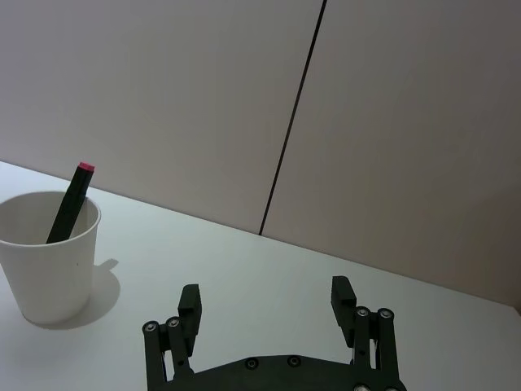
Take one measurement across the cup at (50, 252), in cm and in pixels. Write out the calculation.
Physical size ≈ 13.2 cm
Endpoints: (50, 191), (50, 323)
Apparent size = 323 − 191 = 132 px
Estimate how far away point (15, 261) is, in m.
0.263
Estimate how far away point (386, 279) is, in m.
0.500
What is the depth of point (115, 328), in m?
0.337
